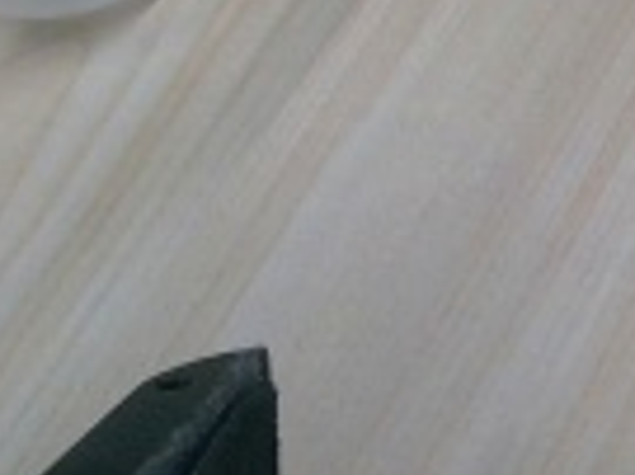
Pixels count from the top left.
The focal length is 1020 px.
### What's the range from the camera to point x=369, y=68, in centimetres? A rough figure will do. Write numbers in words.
seventeen centimetres

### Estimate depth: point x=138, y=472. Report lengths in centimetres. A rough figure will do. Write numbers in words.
seven centimetres

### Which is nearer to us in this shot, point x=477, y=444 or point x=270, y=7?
point x=477, y=444

